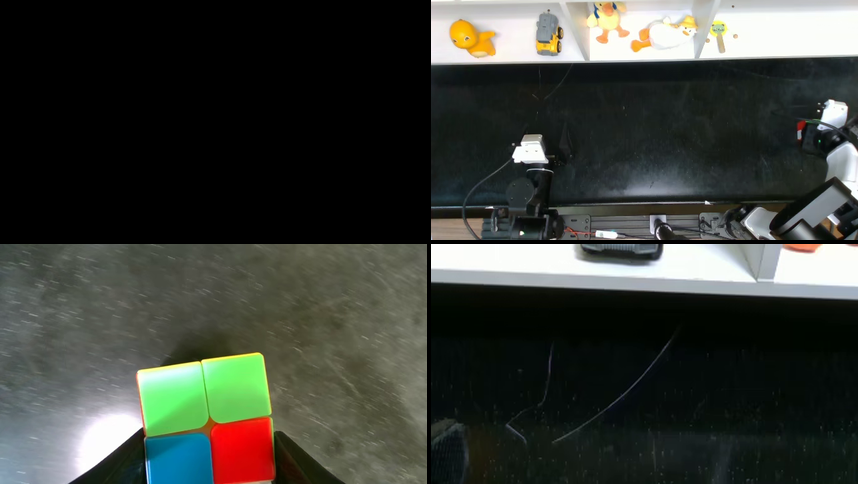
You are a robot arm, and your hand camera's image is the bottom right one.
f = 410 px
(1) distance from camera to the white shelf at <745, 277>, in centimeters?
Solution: Maybe 29.7 centimeters.
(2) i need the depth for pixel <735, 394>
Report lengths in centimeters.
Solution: Estimated at 34.0 centimeters.
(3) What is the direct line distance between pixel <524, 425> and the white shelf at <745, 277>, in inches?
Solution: ~7.7 inches
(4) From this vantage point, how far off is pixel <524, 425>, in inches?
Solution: 11.9 inches.
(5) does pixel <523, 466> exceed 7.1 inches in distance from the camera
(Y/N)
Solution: Y
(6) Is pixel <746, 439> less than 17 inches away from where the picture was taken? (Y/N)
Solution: Y
